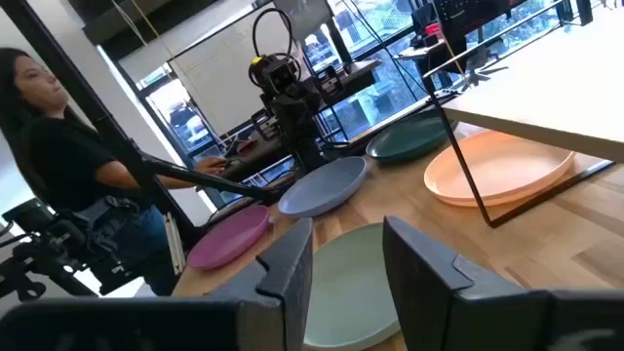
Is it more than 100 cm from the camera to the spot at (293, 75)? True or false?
False

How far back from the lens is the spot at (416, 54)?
About 231.9 cm

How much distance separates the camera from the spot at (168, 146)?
About 354.4 cm

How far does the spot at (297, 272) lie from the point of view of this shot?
About 7.0 cm

